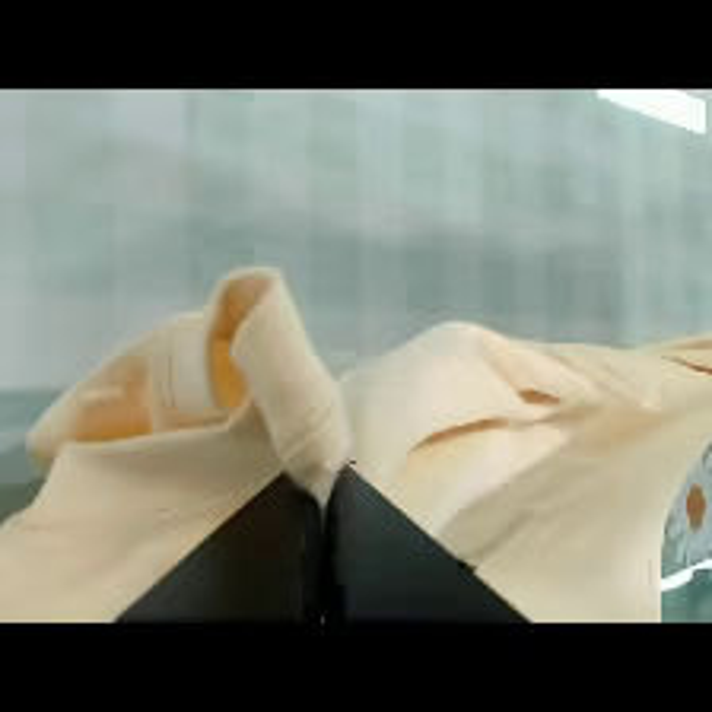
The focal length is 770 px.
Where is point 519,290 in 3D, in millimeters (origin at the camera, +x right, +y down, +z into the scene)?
(136, -56, 552)

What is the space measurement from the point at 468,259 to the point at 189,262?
217 millimetres

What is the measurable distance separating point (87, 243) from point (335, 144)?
0.552ft

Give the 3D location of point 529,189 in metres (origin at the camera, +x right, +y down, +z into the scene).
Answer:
(0.147, -0.133, 0.568)

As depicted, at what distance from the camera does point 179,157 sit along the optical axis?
0.38 m

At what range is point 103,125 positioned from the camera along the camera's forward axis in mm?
351

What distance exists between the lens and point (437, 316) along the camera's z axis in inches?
19.41

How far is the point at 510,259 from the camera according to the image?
21.54 inches

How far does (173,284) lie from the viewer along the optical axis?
369mm

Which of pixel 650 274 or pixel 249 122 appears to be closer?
pixel 249 122

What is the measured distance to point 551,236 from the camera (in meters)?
0.58

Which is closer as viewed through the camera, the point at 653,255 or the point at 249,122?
the point at 249,122

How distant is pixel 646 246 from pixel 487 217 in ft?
0.74

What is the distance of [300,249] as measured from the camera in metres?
0.42

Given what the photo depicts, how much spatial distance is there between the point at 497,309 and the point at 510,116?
0.477 ft

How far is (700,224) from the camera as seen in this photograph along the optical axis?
75.3 cm

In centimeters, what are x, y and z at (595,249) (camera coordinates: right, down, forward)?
(21.6, -9.7, 62.4)

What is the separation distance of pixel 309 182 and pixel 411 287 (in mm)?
96

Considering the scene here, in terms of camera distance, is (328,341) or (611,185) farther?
(611,185)

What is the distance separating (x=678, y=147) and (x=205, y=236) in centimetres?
54.4

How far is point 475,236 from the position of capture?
52.3 centimetres
